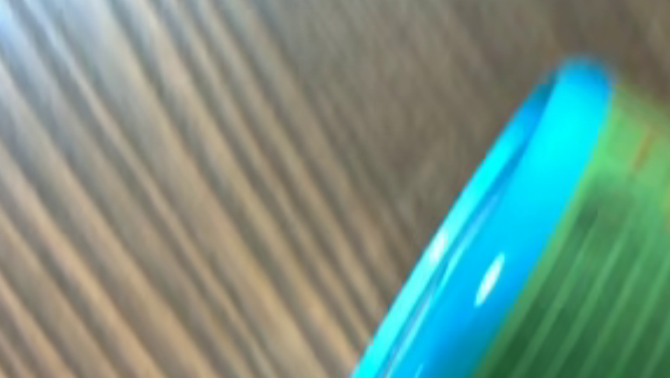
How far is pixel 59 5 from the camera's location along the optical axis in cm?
14.2

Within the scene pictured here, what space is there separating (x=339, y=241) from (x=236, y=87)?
0.033 meters

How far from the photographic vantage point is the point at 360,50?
0.134 meters

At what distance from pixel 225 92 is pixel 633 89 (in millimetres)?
72

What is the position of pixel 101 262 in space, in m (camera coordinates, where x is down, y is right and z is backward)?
(0.014, -0.043, -0.150)

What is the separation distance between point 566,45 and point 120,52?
79 millimetres

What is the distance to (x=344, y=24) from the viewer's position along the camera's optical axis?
13.4cm

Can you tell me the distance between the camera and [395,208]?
5.44 inches

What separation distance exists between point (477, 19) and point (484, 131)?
19mm

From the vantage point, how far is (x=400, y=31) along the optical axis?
13.2 centimetres

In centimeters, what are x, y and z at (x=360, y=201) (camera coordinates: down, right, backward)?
(0.2, 0.5, -13.9)

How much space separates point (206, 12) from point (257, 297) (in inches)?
2.07

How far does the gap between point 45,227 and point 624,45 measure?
112 millimetres

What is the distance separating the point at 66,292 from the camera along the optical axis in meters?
0.153

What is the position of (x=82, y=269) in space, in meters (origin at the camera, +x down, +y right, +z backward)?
(0.015, -0.047, -0.151)

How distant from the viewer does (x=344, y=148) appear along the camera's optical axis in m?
0.138

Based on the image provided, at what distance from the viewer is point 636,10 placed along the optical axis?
12.4 centimetres

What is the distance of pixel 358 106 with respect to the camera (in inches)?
5.35
